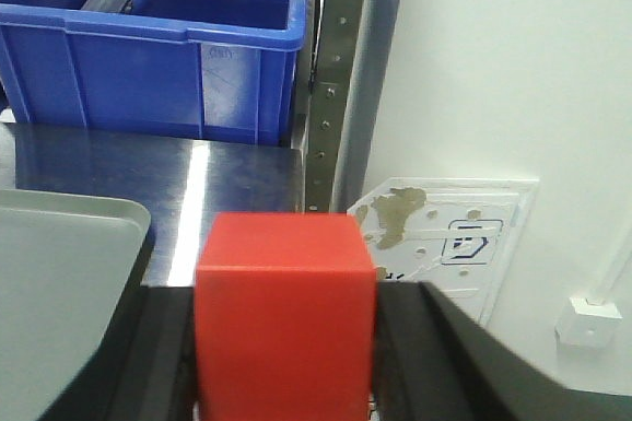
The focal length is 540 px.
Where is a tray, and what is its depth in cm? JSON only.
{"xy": [33, 268], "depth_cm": 42.1}
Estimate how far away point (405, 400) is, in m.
0.082
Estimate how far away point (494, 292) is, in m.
1.002
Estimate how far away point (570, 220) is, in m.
0.921
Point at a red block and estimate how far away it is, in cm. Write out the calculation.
Location: (285, 285)
Edge pixels: (195, 318), (372, 320)
Size in the image = √((372 − 195)² + (320 − 318)²) = 177 px
Physical size ≈ 3.3 cm
Distance = focal length × physical size / size in the image = 540 × 3.3 / 177 = 10.1 cm
